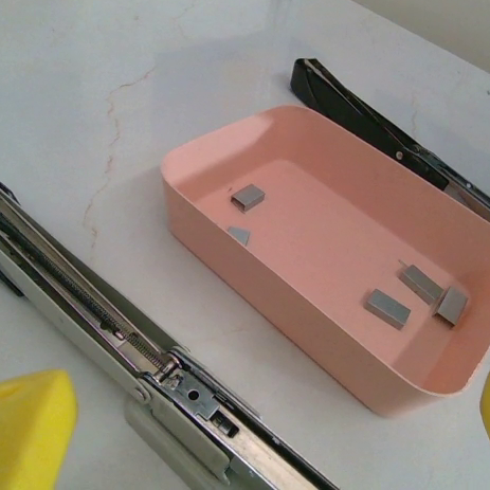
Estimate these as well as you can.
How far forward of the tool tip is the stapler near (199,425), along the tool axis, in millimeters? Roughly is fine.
About 34 mm.
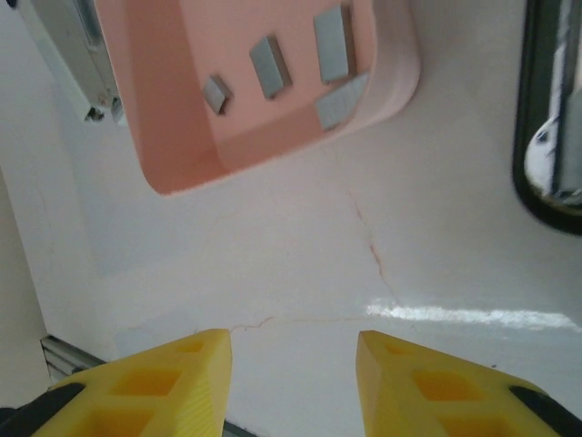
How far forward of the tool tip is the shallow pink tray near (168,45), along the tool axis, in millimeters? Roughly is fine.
About 136 mm.
